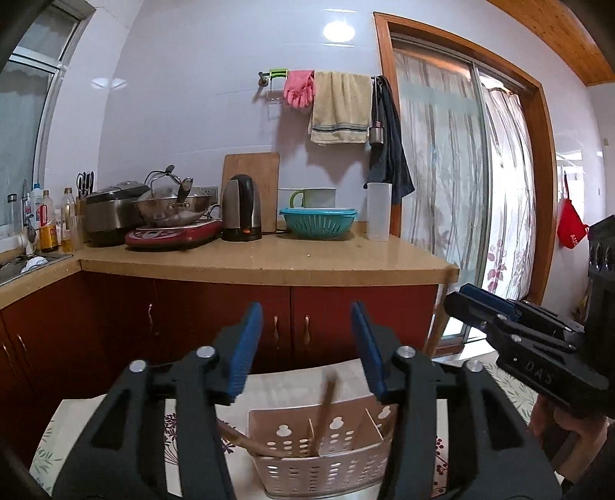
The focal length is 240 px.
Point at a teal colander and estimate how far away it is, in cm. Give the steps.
Position in the image: (308, 223)
Edges: (286, 223), (351, 223)
Apparent size = 351 - 286 = 65 px
Physical size ≈ 22.6 cm
Distance from the camera = focal length · physical size / apparent size = 240 · 22.6 / 65 = 83.4 cm
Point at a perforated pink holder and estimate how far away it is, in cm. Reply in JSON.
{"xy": [355, 445], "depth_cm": 21.5}
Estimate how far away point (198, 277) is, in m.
0.500
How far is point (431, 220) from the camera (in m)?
1.234
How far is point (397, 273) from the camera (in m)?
0.493
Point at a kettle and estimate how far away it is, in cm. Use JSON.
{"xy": [240, 197], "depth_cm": 74.8}
